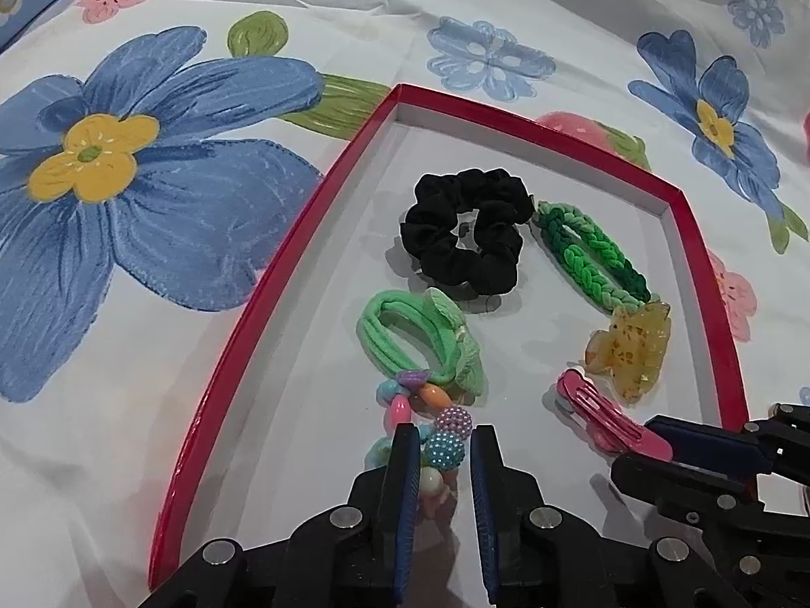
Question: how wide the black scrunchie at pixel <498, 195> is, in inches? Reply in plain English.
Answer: Roughly 2.1 inches.

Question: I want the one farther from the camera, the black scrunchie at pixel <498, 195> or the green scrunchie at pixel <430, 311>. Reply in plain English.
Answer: That would be the black scrunchie.

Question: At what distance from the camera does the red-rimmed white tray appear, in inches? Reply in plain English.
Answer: Around 5.3 inches.

